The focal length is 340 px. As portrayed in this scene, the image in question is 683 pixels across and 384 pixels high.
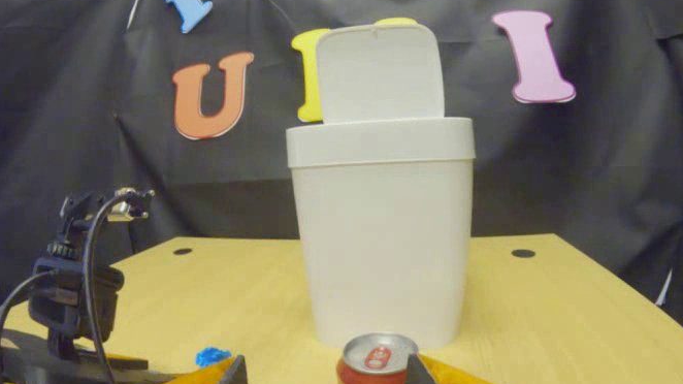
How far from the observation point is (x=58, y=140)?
2.337 feet

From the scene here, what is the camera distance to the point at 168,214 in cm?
103.3

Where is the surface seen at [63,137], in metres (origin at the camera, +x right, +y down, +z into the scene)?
(-0.850, -0.216, 0.729)

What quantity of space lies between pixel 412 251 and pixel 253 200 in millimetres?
691

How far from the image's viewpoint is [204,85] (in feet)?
3.129

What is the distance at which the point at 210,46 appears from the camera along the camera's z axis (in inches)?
37.08

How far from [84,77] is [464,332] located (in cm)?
129.4

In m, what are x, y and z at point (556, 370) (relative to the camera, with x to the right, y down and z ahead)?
(0.243, 0.215, 0.253)

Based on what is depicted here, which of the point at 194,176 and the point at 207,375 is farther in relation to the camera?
the point at 194,176

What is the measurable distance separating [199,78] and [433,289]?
100.1 centimetres

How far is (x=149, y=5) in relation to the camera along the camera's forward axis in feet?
3.174

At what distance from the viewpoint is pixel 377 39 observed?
0.471m

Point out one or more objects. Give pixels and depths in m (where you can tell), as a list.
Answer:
- desk (597, 321): 0.318 m
- bin (381, 237): 0.339 m
- blue paper (213, 354)

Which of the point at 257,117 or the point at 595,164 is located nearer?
the point at 595,164

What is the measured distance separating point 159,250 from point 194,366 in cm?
64.5

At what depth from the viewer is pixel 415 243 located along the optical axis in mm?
333

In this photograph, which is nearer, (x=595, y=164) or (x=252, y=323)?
(x=252, y=323)

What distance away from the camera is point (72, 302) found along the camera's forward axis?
18.4 centimetres
